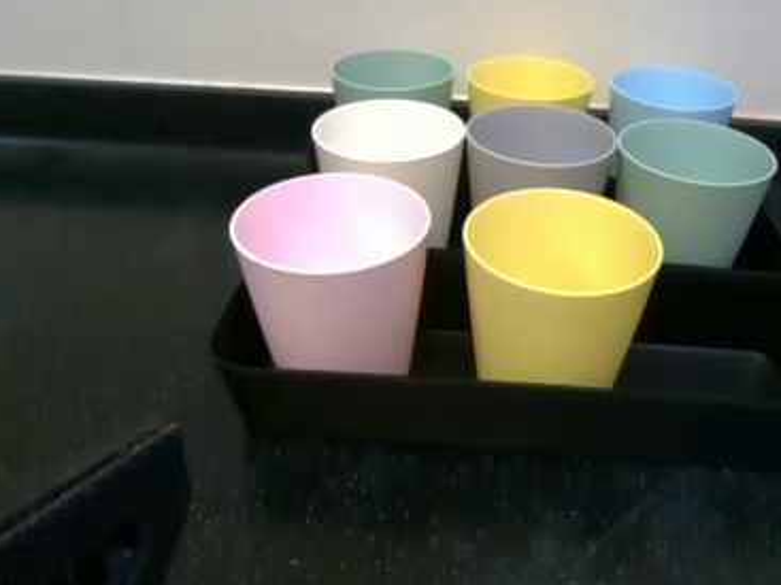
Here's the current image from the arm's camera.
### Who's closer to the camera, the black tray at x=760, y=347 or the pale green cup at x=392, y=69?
the black tray

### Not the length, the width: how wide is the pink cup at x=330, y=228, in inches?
2.6in

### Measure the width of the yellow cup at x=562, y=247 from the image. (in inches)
2.7in

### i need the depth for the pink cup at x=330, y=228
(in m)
0.299m

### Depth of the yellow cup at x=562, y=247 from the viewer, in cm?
30.4cm

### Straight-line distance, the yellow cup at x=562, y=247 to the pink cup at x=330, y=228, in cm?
10.1cm

